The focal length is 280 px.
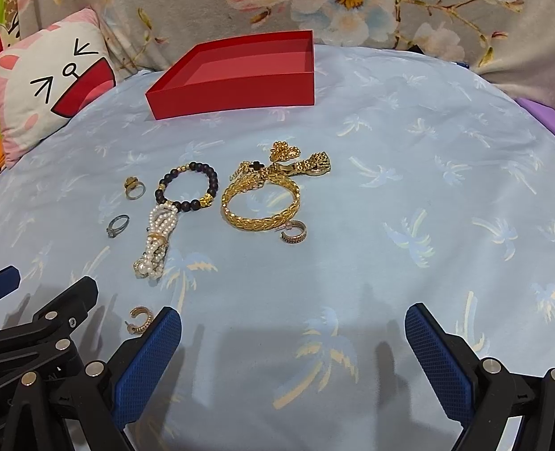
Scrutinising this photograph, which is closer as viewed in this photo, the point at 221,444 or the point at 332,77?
the point at 221,444

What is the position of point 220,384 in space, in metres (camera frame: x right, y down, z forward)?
(-0.030, 0.079, 0.120)

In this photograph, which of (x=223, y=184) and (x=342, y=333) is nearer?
(x=342, y=333)

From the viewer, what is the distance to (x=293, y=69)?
423 mm

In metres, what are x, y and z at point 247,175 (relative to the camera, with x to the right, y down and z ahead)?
(-0.026, -0.044, 0.236)

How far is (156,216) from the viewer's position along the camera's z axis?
0.209 m

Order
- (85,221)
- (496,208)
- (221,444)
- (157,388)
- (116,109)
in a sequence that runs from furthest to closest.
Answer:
(116,109), (85,221), (496,208), (157,388), (221,444)

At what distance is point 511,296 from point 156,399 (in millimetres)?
223

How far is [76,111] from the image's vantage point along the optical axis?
481mm

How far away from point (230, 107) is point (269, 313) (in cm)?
29.8

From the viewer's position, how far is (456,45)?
1.354ft

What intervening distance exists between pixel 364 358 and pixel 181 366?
9.6 centimetres

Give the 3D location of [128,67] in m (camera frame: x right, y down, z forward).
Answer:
(-0.427, -0.444, 0.601)

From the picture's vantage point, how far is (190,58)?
1.485 feet

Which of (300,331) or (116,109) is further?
(116,109)

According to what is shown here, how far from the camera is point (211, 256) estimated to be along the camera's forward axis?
0.178 meters

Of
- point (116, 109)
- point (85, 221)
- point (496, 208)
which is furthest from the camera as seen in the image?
point (116, 109)

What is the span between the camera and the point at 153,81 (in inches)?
19.77

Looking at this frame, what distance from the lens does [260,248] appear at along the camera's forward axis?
0.590 ft

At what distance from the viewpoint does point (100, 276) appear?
17.4 centimetres

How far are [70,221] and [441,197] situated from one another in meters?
0.349

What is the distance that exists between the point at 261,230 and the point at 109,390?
144mm

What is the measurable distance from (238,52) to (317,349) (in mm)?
562
